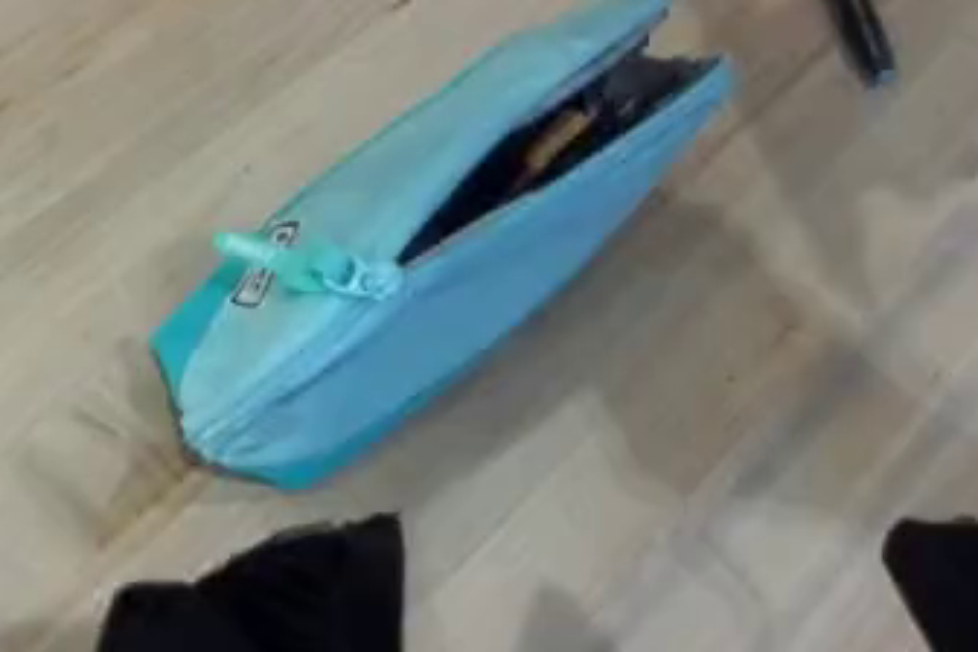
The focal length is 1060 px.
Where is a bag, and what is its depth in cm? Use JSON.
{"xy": [426, 245], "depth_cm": 32.3}
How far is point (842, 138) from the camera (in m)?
0.482
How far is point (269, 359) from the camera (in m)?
0.311
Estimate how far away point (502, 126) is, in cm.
31.6
